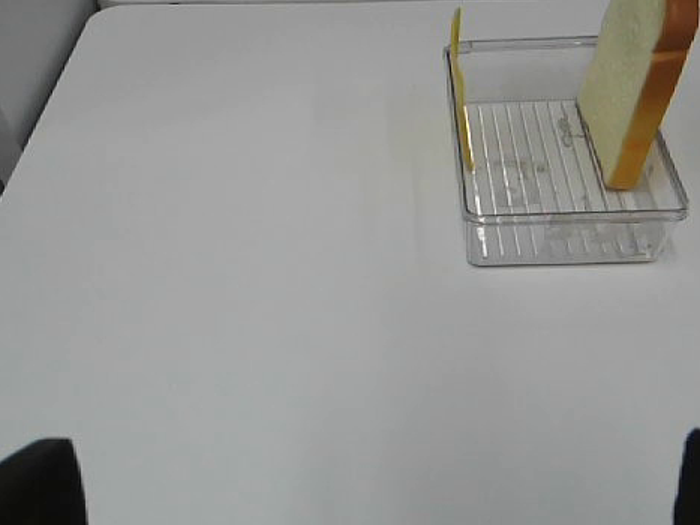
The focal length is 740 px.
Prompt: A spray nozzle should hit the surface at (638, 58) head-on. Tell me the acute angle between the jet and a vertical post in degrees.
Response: 85 degrees

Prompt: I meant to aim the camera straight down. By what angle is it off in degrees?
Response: 42 degrees

